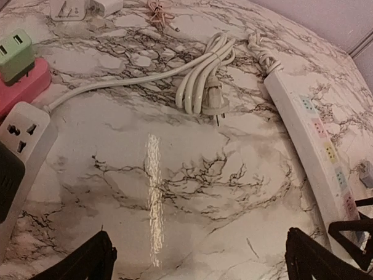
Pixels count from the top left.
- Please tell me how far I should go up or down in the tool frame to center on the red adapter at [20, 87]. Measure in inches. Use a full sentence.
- In the wrist camera image, the vertical offset of the red adapter at [20, 87] from the gripper's pointing line is 2.7 inches up.
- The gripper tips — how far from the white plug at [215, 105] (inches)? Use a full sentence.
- From the end effector fingertips to the white plug at [215, 105] it is 6.3 inches.
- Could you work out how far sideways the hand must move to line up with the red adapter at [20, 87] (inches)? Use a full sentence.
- Compared with the fingertips, the red adapter at [20, 87] sits off to the side by 7.2 inches to the left.
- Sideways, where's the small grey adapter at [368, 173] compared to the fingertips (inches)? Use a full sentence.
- The arm's lateral step to align the jaws with the small grey adapter at [368, 173] is 13.3 inches to the right.
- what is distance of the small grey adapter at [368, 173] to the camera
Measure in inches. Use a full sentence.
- From the viewpoint of this photo, the small grey adapter at [368, 173] is 12.3 inches away.
